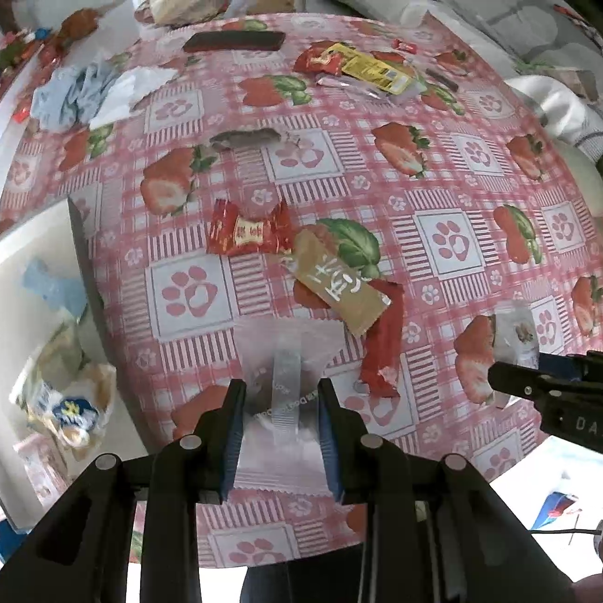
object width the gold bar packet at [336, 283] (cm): 3
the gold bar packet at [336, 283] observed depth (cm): 21
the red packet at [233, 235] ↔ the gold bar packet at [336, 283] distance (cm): 9
